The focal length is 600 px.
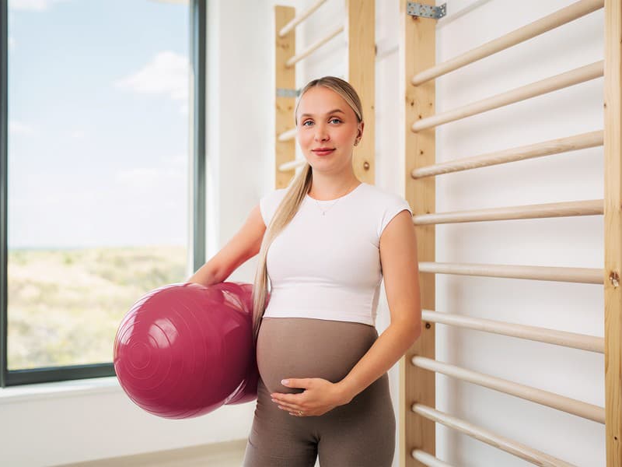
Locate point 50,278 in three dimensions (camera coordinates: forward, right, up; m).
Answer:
(2.85, -1.26, -0.22)

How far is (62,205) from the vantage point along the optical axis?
282cm

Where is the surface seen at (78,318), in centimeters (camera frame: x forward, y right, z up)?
(294, -116, -42)

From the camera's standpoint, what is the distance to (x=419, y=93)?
1804mm

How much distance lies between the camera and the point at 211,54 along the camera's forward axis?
3.01m

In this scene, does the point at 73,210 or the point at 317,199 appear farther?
the point at 73,210

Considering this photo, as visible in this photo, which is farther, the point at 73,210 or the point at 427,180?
the point at 73,210

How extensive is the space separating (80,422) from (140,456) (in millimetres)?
311

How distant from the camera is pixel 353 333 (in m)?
1.31

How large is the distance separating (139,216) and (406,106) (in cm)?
170

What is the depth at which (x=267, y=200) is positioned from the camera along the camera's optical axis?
5.00 feet

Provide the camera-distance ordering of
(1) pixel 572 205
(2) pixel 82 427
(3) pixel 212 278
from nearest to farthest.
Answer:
(1) pixel 572 205 < (3) pixel 212 278 < (2) pixel 82 427

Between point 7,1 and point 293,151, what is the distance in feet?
4.78

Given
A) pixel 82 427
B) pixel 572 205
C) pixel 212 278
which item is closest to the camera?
pixel 572 205

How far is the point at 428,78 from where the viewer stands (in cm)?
172

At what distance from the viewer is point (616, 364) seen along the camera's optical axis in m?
1.10

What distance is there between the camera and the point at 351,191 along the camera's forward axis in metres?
1.42

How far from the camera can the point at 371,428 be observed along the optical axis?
132 cm

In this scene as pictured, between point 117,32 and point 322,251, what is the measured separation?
7.28 feet

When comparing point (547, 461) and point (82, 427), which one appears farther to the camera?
point (82, 427)

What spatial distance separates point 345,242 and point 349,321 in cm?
17

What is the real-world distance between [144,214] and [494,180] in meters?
1.93

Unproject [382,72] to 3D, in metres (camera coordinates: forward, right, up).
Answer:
(2.16, 0.26, 0.58)
